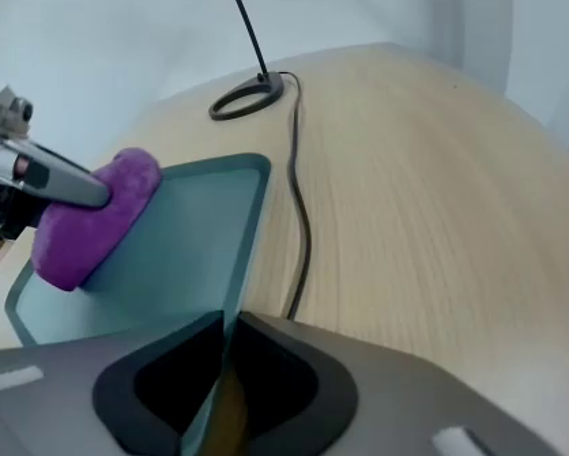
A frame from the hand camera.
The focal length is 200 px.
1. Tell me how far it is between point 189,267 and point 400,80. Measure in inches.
It's about 15.4 in.
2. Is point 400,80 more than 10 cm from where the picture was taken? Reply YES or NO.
YES.
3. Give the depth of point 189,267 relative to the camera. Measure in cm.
The depth is 13.4 cm.
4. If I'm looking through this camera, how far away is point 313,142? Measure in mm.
Close to 200 mm.
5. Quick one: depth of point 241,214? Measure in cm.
Roughly 15.4 cm.
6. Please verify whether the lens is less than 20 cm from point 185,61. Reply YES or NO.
NO.
